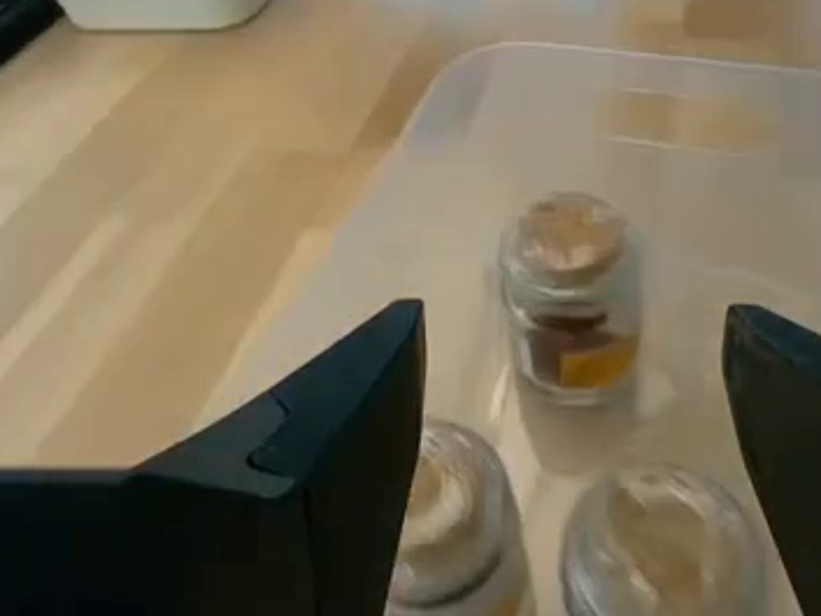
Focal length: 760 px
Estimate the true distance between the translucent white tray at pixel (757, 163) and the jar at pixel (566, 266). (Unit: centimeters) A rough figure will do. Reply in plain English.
Straight-line distance, the translucent white tray at pixel (757, 163) to the jar at pixel (566, 266): 15 cm.

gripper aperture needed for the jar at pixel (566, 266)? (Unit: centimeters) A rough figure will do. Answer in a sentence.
Width-wise, the jar at pixel (566, 266) comes in at 4 cm.

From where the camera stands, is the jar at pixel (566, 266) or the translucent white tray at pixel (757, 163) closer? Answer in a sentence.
Depth-wise, of the jar at pixel (566, 266) and the translucent white tray at pixel (757, 163), the nearer is the jar.

